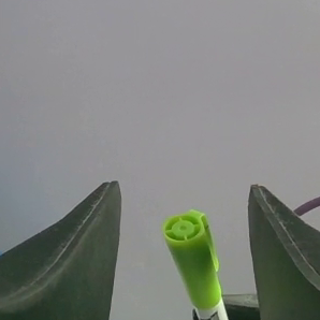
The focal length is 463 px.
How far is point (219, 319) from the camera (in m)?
0.161
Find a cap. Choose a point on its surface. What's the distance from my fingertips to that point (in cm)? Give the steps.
Where the fingertips would meet: pixel (186, 193), depth: about 14.9 cm
Cap: pixel (192, 253), depth: about 13.1 cm
Forward = object depth - fingertip depth = 13.1 - 14.9 = -1.8 cm
Right of the fingertips: about 0.2 cm
Down from the fingertips: about 1.5 cm
Straight-line distance = sqrt(forward^2 + right^2 + down^2) = sqrt((-1.8)^2 + 0.2^2 + 1.5^2) = 2.4 cm
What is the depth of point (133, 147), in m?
0.835
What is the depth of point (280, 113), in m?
0.776
